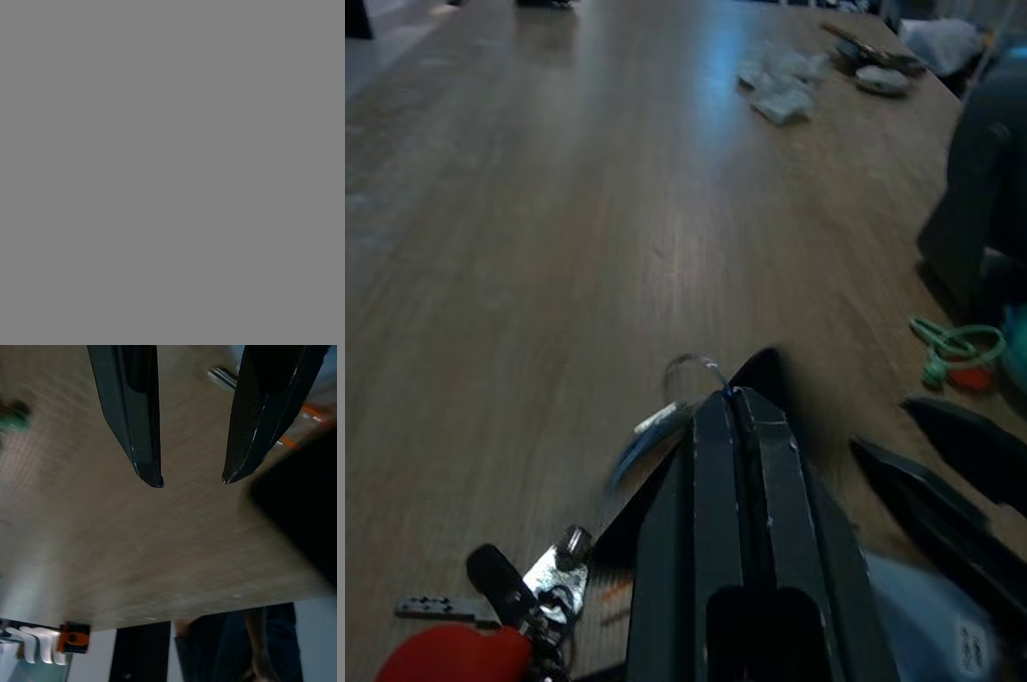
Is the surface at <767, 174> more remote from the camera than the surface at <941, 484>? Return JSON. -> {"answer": true}
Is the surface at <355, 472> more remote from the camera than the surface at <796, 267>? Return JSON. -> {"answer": false}
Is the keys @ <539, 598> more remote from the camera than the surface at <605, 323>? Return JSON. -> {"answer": false}
